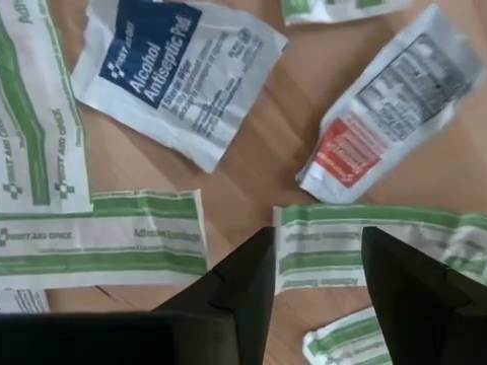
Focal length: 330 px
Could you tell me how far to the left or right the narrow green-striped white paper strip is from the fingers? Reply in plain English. Roughly 0.035 m right for the narrow green-striped white paper strip.
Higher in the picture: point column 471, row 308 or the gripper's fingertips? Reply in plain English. The gripper's fingertips are higher in the picture.
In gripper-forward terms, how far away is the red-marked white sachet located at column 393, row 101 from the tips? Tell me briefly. 0.006 m forward.
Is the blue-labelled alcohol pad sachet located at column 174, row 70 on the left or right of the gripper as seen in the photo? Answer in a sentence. For the blue-labelled alcohol pad sachet located at column 174, row 70, it's left.
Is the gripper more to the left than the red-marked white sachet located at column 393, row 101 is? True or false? true
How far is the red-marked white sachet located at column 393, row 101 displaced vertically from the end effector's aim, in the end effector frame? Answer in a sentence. That's 0.044 m up, gripper frame.
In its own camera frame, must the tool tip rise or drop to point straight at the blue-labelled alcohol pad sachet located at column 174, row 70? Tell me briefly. Needs to go up.
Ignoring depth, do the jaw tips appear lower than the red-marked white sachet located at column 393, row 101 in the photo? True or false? True.
